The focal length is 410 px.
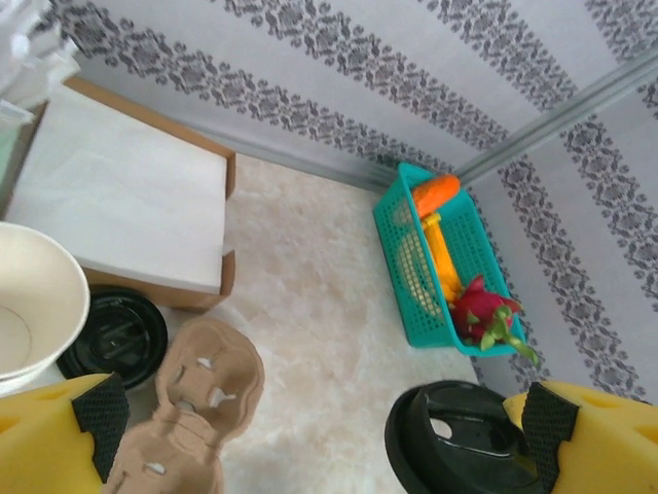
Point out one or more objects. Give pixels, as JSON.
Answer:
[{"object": "brown cardboard cup carrier", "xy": [195, 407]}]

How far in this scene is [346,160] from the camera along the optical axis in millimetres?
781

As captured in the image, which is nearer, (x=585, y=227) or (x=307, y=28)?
(x=307, y=28)

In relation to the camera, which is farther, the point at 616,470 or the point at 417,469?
the point at 417,469

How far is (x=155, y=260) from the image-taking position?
1.335ft

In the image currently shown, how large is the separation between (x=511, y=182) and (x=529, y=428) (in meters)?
0.86

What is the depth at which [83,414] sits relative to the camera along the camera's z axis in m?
0.08

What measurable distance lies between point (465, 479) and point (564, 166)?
2.555 feet

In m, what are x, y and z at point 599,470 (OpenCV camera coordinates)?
(0.049, 0.039, 0.071)

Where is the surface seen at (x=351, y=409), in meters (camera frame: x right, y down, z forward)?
(0.039, 0.215, 0.547)

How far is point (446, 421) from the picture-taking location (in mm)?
210

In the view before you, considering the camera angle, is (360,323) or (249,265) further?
(360,323)

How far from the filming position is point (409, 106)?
681mm

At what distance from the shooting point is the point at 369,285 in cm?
69.2

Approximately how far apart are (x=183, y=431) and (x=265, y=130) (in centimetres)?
46.0

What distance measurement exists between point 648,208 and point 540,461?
791 mm

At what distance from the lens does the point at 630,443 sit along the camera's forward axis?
0.212 feet

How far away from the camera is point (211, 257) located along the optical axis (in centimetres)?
45.1
